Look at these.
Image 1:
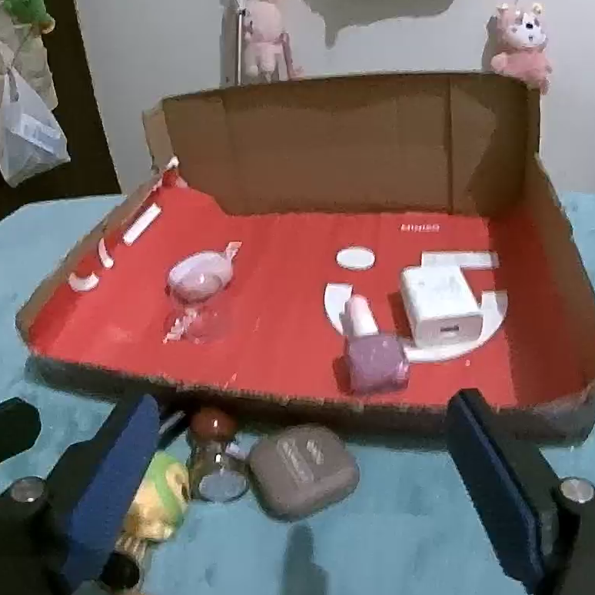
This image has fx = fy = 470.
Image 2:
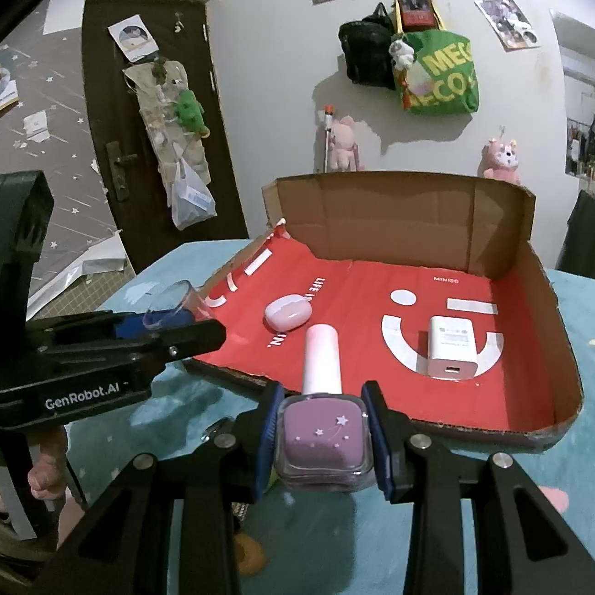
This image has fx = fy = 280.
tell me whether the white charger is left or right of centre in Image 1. right
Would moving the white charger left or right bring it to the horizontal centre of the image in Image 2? left
